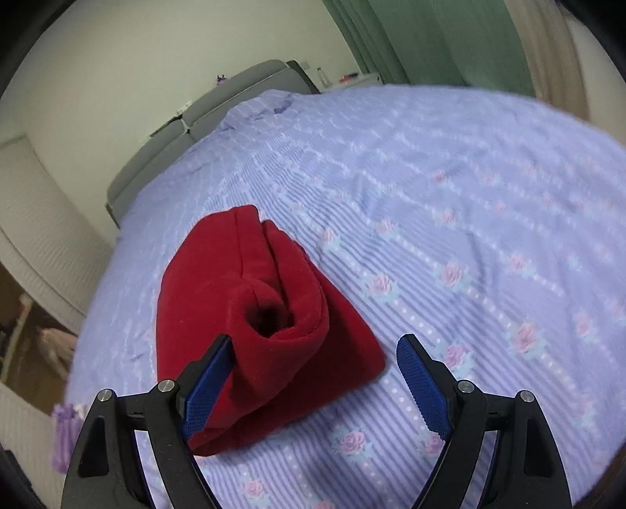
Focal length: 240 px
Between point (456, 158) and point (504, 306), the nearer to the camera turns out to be point (504, 306).
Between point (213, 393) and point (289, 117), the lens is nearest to point (213, 393).
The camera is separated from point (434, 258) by 179 millimetres.
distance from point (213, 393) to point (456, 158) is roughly 315 millimetres
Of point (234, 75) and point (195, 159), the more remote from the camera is point (234, 75).
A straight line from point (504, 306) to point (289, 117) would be 867 millimetres long.
